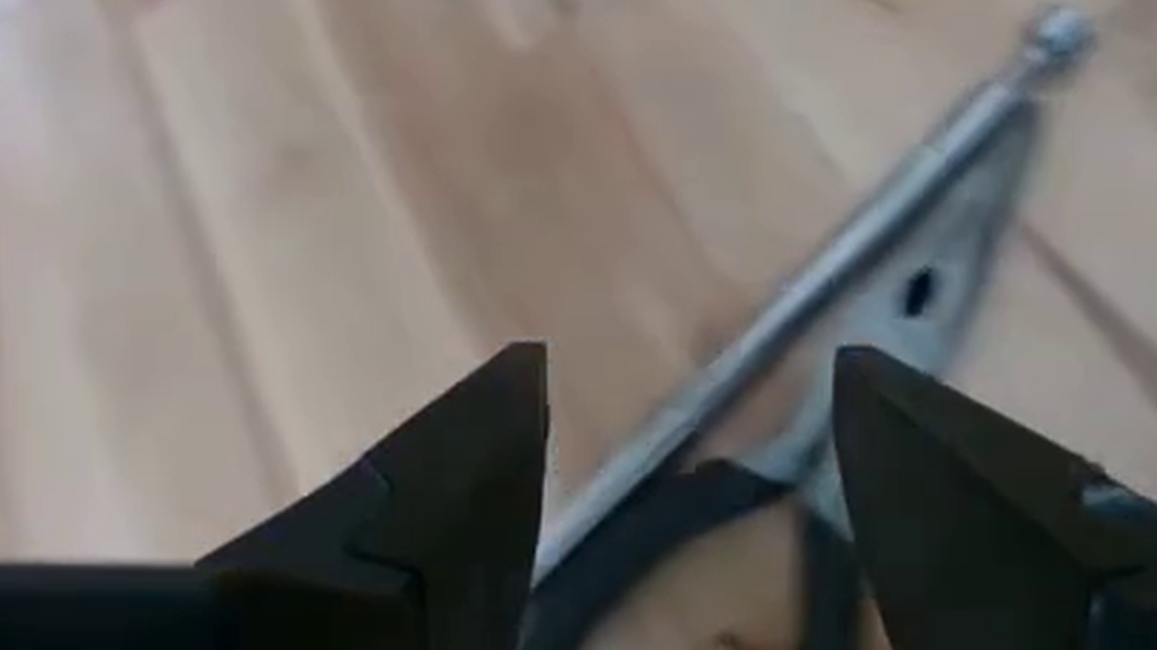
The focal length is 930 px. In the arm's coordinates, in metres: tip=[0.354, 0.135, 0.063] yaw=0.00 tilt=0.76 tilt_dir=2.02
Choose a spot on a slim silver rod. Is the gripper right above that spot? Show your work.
Slim silver rod: at (1055, 38)
Going straight down, the gripper lands at: (805, 420)
Gap right in the picture ≈ 0.050 m
Gap up in the picture ≈ 0.069 m
Picture right, in the arm's axes = (cos(yaw), sin(yaw)) = (cos(0.00), sin(0.00)) = (1.000, 0.000)
Picture up, in the arm's axes = (-sin(yaw), cos(yaw)) = (0.000, 1.000)
Move = gap right · picture right + gap up · picture up = 0.050 · (1.000, 0.000) + 0.069 · (0.000, 1.000) = (0.050, 0.069) m
Target = tip + move = (0.354, 0.135) + (0.050, 0.069) = (0.404, 0.204) m
Distance to move = √(0.050² + 0.069²) = 0.085 m
Lined up (within 0.02 m)? 0.085 ≥ 0.02, so no
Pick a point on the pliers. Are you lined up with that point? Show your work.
Pliers: at (904, 312)
Going straight down, the gripper lands at: (805, 420)
Gap right in the picture ≈ 0.018 m
Gap up in the picture ≈ 0.018 m
Picture right, in the arm's axes = (cos(yaw), sin(yaw)) = (cos(0.00), sin(0.00)) = (1.000, 0.000)
Picture up, in the arm's axes = (-sin(yaw), cos(yaw)) = (0.000, 1.000)
Move = gap right · picture right + gap up · picture up = 0.018 · (1.000, 0.000) + 0.018 · (0.000, 1.000) = (0.018, 0.018) m
Target = tip + move = (0.354, 0.135) + (0.018, 0.018) = (0.372, 0.153) m
Distance to move = √(0.018² + 0.018²) = 0.025 m
Lined up (within 0.02 m)? 0.025 ≥ 0.02, so no
